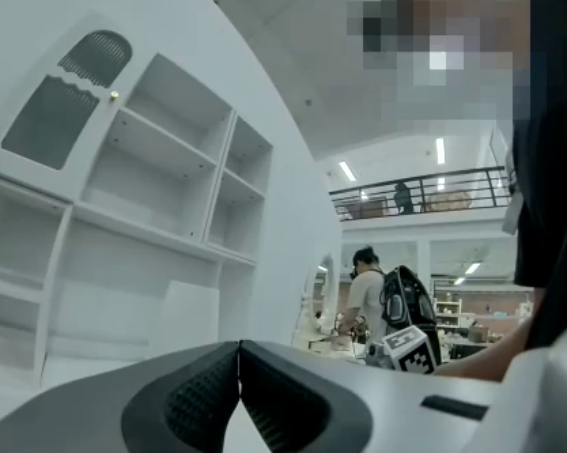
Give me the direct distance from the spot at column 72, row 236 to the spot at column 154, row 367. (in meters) 0.78 m
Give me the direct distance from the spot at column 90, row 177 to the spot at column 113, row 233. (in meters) 0.23 m
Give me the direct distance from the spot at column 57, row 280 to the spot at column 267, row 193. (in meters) 0.94 m
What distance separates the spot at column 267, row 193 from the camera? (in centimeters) 98 cm
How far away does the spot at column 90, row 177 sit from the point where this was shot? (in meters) 0.53 m
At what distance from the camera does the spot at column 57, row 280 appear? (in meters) 0.42 m
